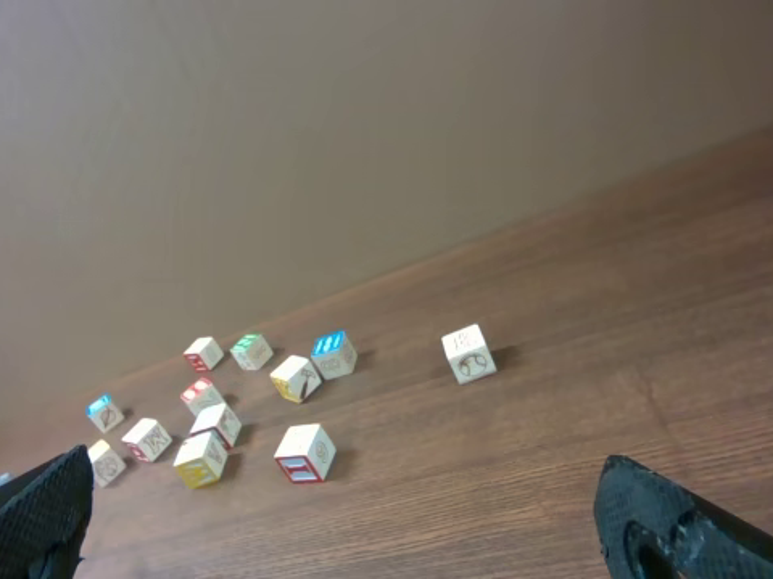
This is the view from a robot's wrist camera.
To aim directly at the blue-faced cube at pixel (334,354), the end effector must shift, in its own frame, down.
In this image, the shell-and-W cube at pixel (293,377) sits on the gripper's left.
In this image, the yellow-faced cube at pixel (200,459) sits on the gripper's left.
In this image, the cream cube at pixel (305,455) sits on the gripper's left.
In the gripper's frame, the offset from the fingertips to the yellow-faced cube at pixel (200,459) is 0.119m to the left, 0.231m down and 0.255m forward.
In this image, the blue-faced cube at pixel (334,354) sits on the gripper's left.
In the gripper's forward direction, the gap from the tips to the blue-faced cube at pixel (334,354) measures 0.334m.
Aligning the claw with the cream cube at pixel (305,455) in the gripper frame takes 0.029m to the left and 0.187m down.
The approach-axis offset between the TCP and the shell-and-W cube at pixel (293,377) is 0.323m.
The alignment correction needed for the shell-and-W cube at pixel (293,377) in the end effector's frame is 0.048m to the left and 0.197m down.
